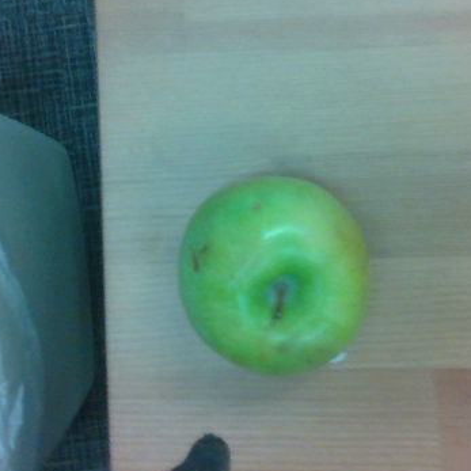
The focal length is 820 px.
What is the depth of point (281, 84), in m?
0.332
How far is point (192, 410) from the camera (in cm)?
32.3
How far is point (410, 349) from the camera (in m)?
0.322
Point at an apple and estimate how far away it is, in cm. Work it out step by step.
Position in the image: (273, 272)
Edge pixels: (273, 177), (273, 373)
Size in pixels = 373 - 177 = 196 px
Real size ~ 6.9 cm
Distance = focal length * real size / size in pixels = 820 * 6.9 / 196 = 28.9 cm
